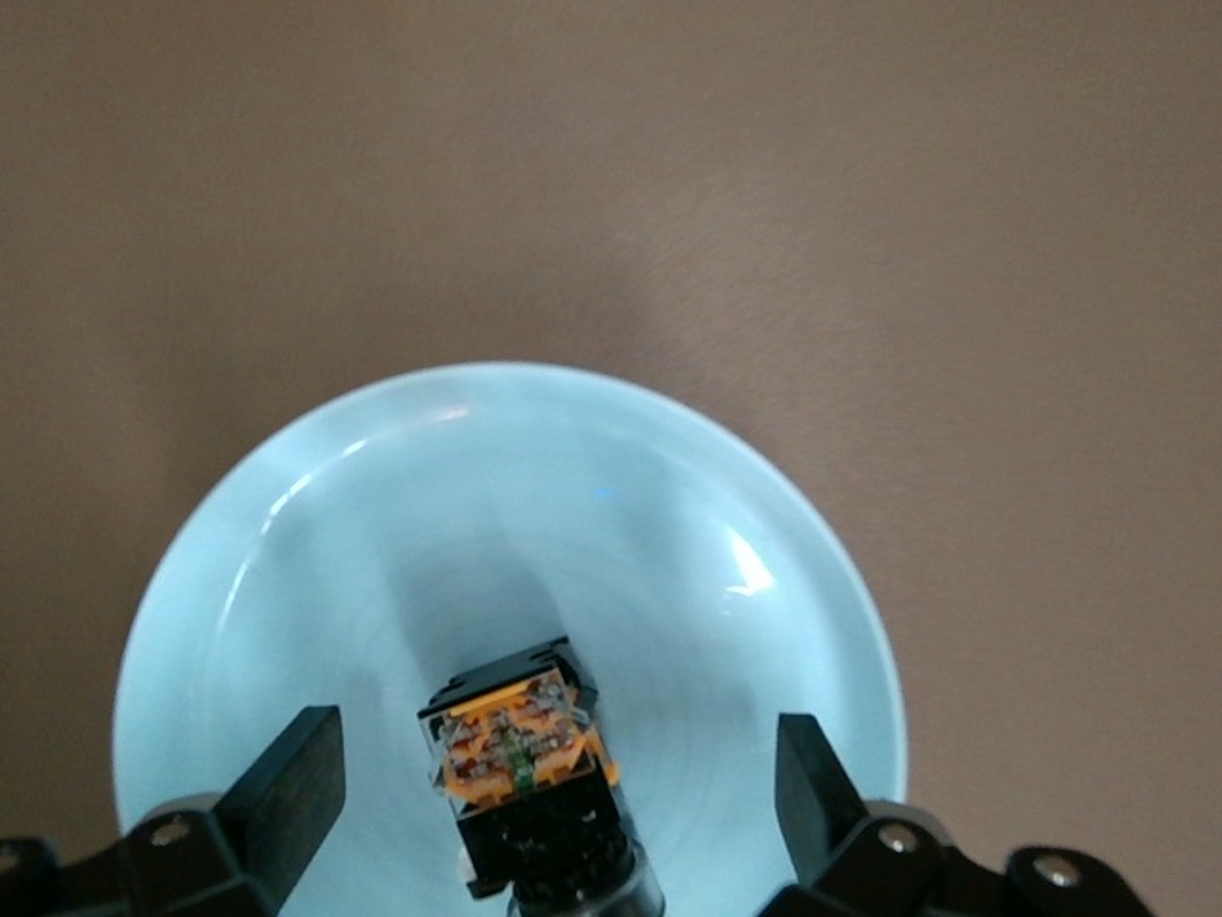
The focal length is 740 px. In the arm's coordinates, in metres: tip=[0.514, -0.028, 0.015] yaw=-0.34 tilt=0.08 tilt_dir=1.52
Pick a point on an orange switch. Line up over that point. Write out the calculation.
Orange switch: at (526, 765)
Spot straight below the gripper: (567, 730)
Error right in the image ≈ -0.008 m
Error up in the image ≈ -0.003 m
Image right, in the arm's axes = (cos(yaw), sin(yaw)) = (cos(-0.34), sin(-0.34)) = (0.943, -0.333)
Image up, in the arm's axes = (-sin(yaw), cos(yaw)) = (0.333, 0.943)
Move = error right × image right + error up × image up = -0.008 × (0.943, -0.333) + (-0.003) × (0.333, 0.943) = (-0.009, 0.000) m
Goal = tip + move = (0.514, -0.028) + (-0.009, 0.000) = (0.505, -0.028) m
Length of the move = √((-0.009)² + 0.000²) = 0.009 m
Lined up before moving (within 0.02 m)? 0.009 < 0.02, so yes
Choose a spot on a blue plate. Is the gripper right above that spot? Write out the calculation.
Blue plate: at (382, 554)
Spot straight below the gripper: (567, 730)
Error right in the image ≈ -0.047 m
Error up in the image ≈ 0.036 m
Image right, in the arm's axes = (cos(yaw), sin(yaw)) = (cos(-0.34), sin(-0.34)) = (0.943, -0.333)
Image up, in the arm's axes = (-sin(yaw), cos(yaw)) = (0.333, 0.943)
Move = error right × image right + error up × image up = -0.047 × (0.943, -0.333) + 0.036 × (0.333, 0.943) = (-0.032, 0.050) m
Goal = tip + move = (0.514, -0.028) + (-0.032, 0.050) = (0.482, 0.022) m
Length of the move = √((-0.032)² + 0.050²) = 0.059 m
Lined up (within 0.02 m)? 0.059 ≥ 0.02, so no
